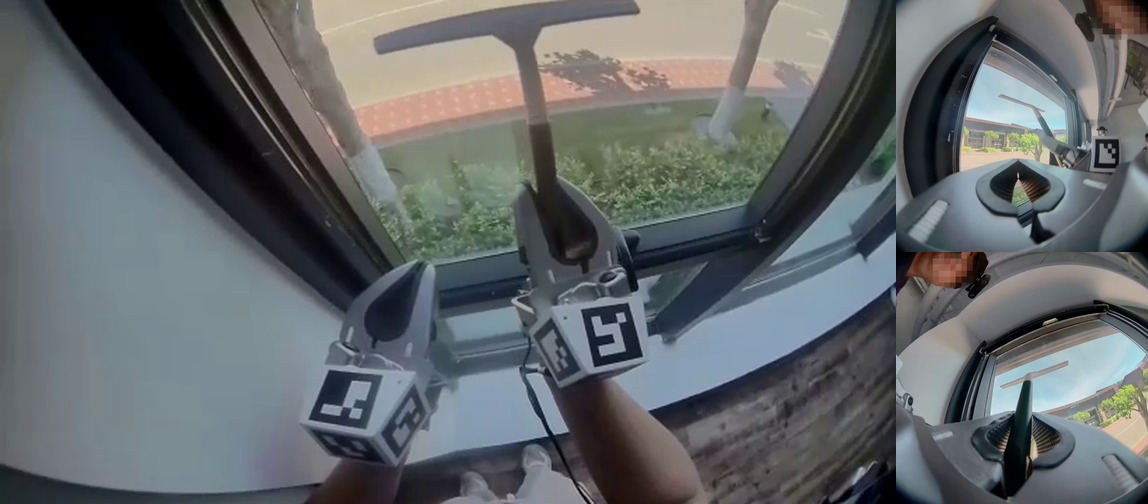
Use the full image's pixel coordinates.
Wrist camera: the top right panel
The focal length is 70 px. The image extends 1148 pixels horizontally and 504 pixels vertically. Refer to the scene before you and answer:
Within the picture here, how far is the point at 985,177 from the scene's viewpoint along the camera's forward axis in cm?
5.9

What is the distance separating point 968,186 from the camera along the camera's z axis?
0.041m

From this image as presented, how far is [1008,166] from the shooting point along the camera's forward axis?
82 millimetres

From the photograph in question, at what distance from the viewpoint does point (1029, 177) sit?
8.1 cm

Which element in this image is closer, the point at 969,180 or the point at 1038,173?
the point at 969,180

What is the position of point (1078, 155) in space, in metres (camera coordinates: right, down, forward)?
(0.121, 0.063, 0.133)

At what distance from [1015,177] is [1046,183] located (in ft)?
0.167

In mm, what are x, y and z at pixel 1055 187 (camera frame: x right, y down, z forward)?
(28, 50, 49)

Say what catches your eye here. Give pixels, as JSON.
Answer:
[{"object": "squeegee", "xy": [1039, 116]}]

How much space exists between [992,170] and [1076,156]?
0.538 feet

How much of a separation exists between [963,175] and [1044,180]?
0.265ft

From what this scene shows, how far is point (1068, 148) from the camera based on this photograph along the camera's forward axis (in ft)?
0.511

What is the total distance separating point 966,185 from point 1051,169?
0.086 meters

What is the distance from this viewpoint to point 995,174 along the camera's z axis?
6.4 centimetres

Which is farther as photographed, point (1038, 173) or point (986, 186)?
point (1038, 173)

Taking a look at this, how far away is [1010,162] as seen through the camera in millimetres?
93

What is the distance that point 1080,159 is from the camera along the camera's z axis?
0.127 m
